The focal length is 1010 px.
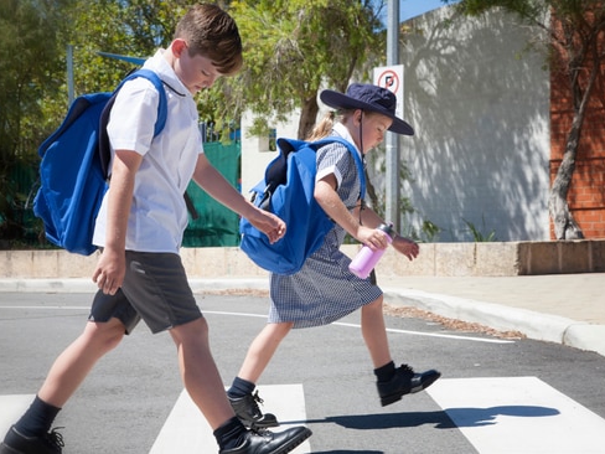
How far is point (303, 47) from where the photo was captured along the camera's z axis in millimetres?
17600

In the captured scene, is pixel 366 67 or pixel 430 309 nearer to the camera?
pixel 430 309

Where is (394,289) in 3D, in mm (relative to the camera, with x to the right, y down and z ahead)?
(1049, 711, 11507)

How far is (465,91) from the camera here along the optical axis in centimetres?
1824

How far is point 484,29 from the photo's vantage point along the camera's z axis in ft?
58.7

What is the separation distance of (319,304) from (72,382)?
1620 mm

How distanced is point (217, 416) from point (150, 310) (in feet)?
1.55

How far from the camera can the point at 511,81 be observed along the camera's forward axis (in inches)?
693

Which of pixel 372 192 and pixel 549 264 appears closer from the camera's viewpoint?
pixel 549 264

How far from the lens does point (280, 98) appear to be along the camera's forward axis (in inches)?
722

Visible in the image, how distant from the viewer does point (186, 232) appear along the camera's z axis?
22.1 meters

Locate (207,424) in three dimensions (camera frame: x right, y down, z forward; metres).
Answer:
(-0.48, 1.00, 5.13)

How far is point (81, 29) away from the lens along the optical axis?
33.0 metres

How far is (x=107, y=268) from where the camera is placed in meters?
3.65

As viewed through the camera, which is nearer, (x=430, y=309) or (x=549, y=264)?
(x=430, y=309)

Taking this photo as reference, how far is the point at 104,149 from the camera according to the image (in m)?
3.91

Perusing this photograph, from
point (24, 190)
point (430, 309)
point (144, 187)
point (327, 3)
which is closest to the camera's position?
point (144, 187)

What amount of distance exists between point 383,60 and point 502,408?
13.6 m

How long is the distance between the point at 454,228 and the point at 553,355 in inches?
441

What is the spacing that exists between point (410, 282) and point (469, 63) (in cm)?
632

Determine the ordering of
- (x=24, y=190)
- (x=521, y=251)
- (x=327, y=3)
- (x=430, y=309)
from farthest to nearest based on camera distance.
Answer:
(x=24, y=190) > (x=327, y=3) > (x=521, y=251) > (x=430, y=309)

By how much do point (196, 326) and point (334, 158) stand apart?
4.87 feet

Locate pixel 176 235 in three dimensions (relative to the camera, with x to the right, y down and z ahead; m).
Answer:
(-0.49, 0.03, 3.95)
